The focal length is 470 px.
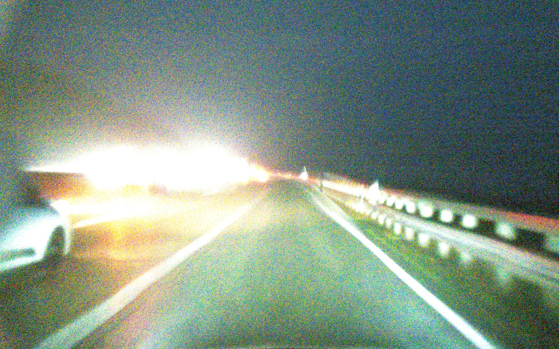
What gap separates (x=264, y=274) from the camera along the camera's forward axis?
7.19m

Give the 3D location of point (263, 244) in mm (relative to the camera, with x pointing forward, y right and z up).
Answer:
(10095, -438, -1484)

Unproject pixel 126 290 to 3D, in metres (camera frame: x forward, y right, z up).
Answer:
(5.99, -2.01, -1.45)

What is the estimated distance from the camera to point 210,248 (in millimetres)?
9553

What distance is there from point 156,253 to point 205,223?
5.19 m

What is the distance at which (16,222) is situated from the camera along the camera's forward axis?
577 cm

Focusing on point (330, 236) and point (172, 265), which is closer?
point (172, 265)

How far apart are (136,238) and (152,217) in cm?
527

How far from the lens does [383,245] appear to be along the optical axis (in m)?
10.5

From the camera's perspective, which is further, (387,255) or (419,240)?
(419,240)

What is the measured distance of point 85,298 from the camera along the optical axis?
5.64 m

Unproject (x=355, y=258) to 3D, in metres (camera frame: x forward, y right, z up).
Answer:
(8.72, 1.33, -1.54)

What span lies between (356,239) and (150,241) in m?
4.77

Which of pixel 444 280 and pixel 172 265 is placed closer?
pixel 444 280

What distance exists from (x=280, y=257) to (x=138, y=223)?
643 centimetres

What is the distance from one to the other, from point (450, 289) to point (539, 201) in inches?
696

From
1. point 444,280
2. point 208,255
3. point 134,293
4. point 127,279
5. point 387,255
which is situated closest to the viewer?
point 134,293

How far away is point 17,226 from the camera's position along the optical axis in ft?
19.3

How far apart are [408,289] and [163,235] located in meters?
6.33

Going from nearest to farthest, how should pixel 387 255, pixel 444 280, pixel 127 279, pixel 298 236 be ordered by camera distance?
1. pixel 127 279
2. pixel 444 280
3. pixel 387 255
4. pixel 298 236

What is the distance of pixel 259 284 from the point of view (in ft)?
22.0

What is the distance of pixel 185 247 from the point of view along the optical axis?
9.30 metres

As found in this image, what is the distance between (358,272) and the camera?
7.52 meters
